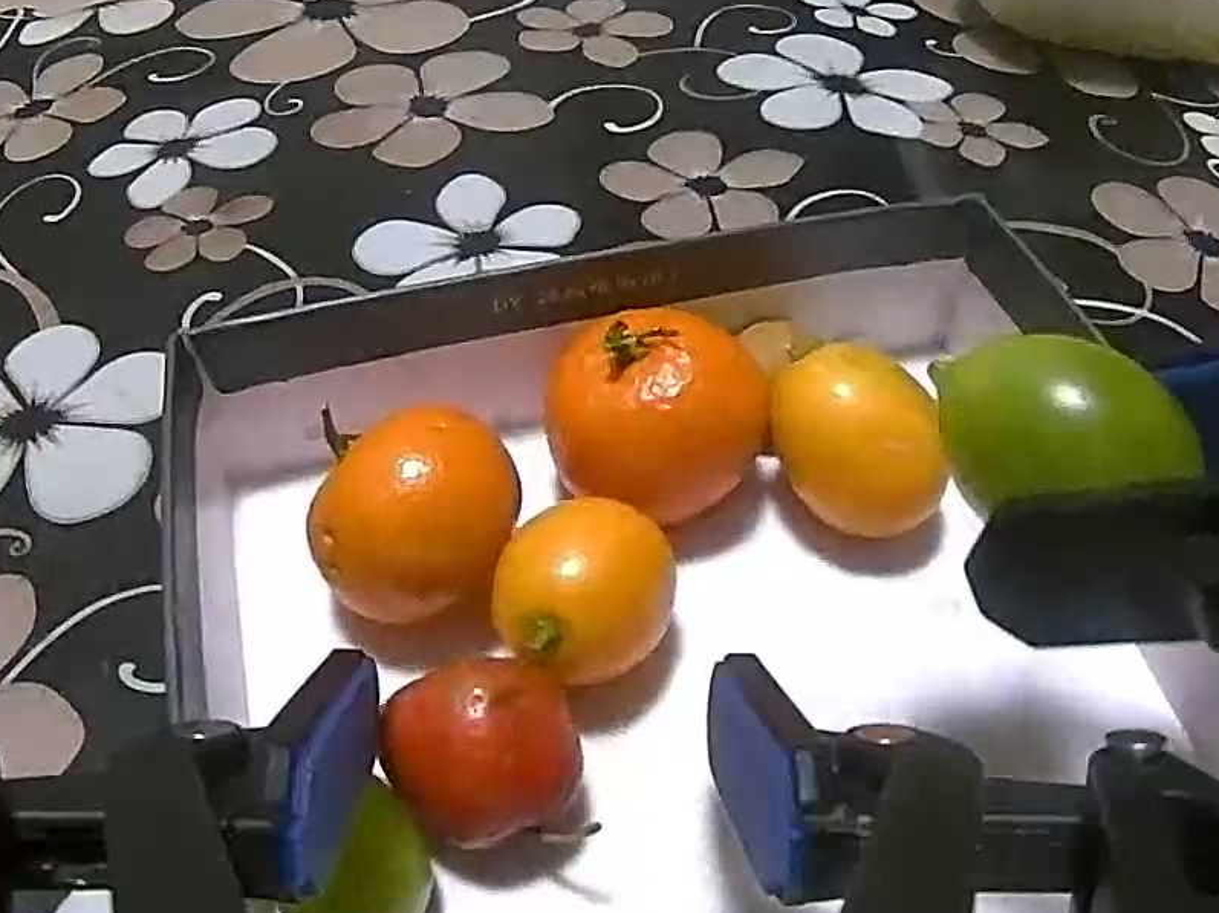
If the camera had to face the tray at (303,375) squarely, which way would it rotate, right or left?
left
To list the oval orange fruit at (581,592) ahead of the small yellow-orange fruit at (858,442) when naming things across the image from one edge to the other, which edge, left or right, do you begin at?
left
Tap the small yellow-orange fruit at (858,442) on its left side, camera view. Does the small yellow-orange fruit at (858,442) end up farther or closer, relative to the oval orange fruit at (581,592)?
farther
